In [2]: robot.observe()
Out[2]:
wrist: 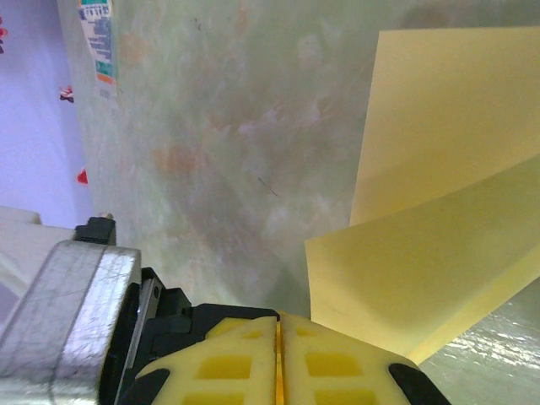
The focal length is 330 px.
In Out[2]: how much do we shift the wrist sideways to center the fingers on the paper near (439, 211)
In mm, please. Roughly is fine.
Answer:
Right 47 mm.
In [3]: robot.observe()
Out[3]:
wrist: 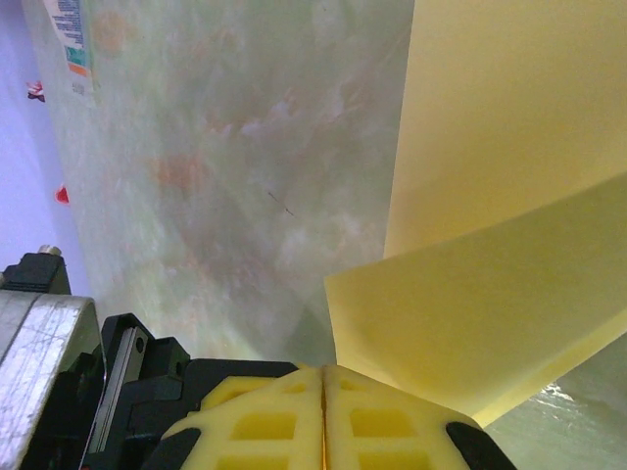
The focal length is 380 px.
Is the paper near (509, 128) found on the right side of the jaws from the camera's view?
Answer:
Yes.
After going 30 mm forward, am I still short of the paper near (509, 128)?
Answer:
No.
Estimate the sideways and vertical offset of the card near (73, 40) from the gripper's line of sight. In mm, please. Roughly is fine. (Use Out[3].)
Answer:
Left 225 mm, up 90 mm.
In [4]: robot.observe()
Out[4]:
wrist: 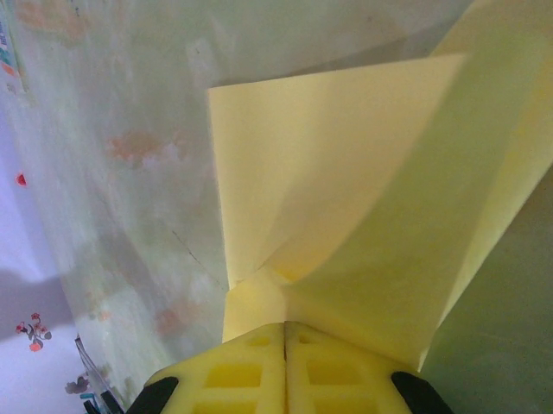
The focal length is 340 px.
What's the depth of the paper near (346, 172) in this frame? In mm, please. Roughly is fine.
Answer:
Roughly 66 mm.
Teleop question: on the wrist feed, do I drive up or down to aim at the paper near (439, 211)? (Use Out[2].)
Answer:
Up.
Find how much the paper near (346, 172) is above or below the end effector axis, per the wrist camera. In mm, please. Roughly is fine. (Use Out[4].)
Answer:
Up 51 mm.
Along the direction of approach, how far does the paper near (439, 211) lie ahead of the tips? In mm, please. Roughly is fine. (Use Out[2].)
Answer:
Roughly 16 mm.
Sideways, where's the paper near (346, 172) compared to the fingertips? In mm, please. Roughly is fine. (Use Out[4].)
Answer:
Right 11 mm.
